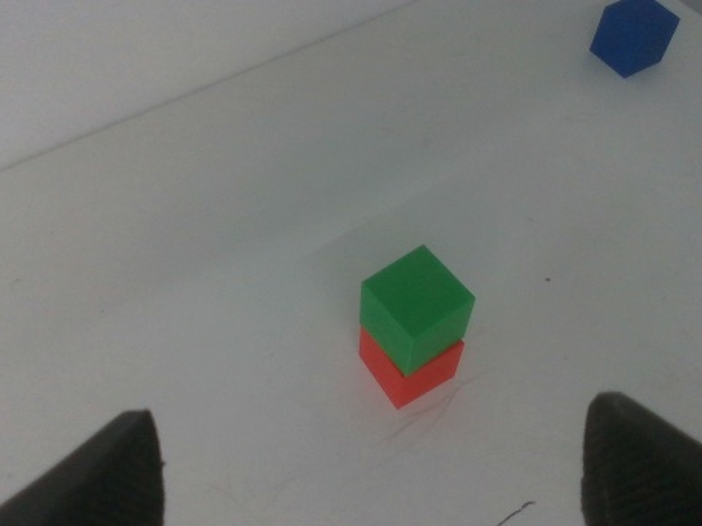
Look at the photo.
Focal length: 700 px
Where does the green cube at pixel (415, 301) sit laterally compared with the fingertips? 3.1 cm to the right
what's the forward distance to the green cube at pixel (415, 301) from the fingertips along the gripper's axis Approx. 27.6 cm
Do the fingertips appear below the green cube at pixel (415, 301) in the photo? Yes
